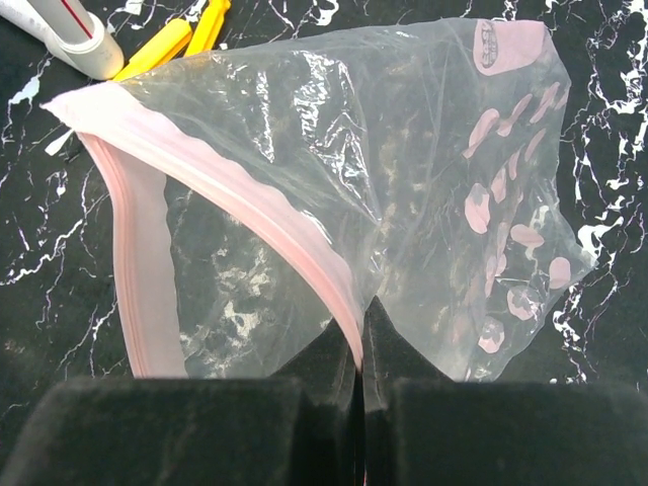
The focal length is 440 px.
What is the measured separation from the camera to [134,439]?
3.2cm

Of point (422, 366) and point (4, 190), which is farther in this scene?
point (4, 190)

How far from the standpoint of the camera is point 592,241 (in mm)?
369

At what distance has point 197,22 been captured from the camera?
0.381 meters

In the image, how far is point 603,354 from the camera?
354 mm

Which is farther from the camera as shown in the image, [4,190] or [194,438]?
[4,190]

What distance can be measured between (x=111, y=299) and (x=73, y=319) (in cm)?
3.0

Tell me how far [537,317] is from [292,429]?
370mm

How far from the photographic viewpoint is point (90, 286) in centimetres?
34.5

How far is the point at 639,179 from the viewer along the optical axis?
1.246 ft

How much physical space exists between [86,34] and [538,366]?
1.380 ft

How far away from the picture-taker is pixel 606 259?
1.204 ft

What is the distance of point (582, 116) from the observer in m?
0.387

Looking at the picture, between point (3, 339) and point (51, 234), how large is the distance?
3.21 inches

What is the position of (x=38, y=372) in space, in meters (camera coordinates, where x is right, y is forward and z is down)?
(-0.205, 0.335, 0.094)

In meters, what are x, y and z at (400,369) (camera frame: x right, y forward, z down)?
(0.015, 0.084, 0.025)

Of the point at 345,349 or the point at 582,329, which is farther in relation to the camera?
the point at 582,329
